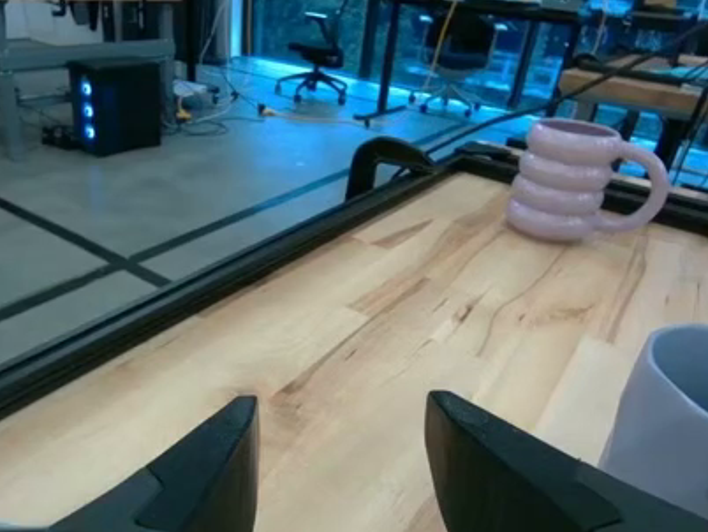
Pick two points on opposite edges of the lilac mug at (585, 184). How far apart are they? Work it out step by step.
Actual size ≈ 14.3 cm
Endpoints: (520, 172), (664, 200)
Size in pixels = √((664 - 520)² + (200 - 172)²) = 147 px
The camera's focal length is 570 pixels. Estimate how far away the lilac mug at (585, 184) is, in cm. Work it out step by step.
Depth = focal length · actual size / size in pixels = 570 · 14.3 / 147 = 55.4 cm
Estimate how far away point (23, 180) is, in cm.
288.8
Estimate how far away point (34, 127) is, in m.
3.571
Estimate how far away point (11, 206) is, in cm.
261.9
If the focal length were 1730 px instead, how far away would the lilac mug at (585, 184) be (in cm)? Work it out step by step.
Depth = focal length · actual size / size in pixels = 1730 · 14.3 / 147 = 168.3 cm
